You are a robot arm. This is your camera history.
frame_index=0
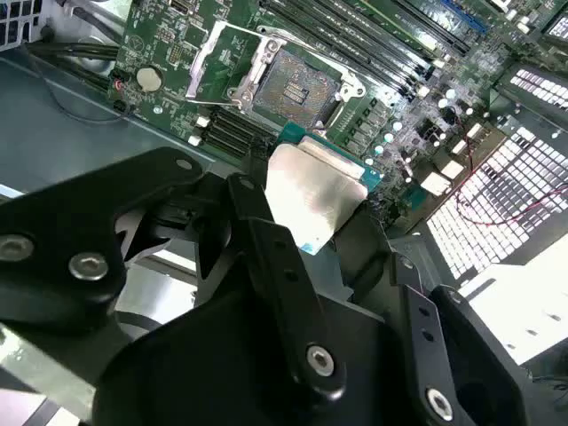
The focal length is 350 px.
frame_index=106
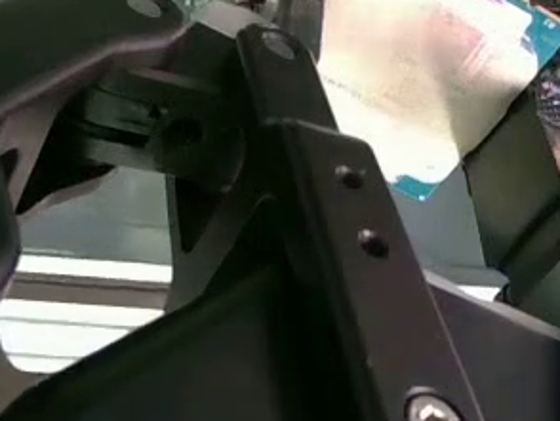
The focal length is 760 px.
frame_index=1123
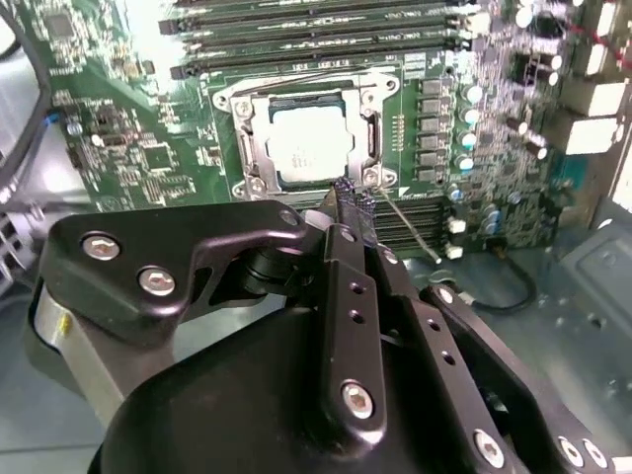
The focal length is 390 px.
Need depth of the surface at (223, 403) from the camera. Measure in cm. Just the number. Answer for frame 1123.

5.9

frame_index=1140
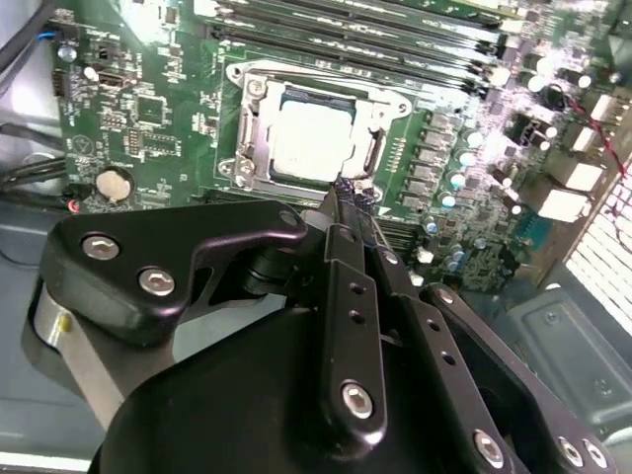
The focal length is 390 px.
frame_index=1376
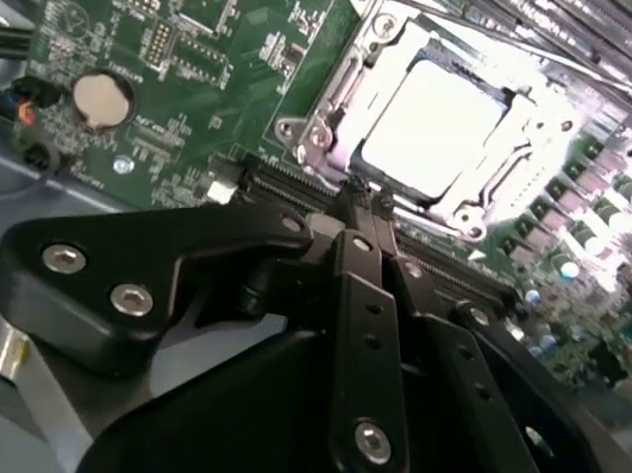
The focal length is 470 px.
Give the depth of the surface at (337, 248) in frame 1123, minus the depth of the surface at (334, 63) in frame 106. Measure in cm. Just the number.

-3.4

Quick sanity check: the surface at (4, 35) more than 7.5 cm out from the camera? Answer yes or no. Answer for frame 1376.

yes

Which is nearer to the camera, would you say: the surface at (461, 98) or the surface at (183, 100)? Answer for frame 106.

surface at (183, 100)

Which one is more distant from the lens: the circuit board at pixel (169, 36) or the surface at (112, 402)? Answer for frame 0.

circuit board at pixel (169, 36)

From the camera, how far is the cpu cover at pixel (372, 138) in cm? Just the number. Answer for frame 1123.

22.7

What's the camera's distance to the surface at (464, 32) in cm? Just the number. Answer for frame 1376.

16.5

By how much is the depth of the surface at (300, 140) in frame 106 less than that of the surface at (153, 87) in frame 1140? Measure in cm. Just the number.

12.5

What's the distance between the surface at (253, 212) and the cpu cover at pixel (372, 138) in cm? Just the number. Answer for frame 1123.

14.0

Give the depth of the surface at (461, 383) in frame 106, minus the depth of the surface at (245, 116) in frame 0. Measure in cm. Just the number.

-24.6

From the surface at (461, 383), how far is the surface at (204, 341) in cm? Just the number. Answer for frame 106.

2.3

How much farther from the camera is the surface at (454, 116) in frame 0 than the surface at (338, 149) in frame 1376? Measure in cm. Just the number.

11.8

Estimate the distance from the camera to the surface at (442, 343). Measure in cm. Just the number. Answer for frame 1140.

8.7

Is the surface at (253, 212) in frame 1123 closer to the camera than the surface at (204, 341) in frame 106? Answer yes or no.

no

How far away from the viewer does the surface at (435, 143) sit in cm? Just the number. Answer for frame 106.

15.4

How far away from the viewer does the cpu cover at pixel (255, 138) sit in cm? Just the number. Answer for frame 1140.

22.3

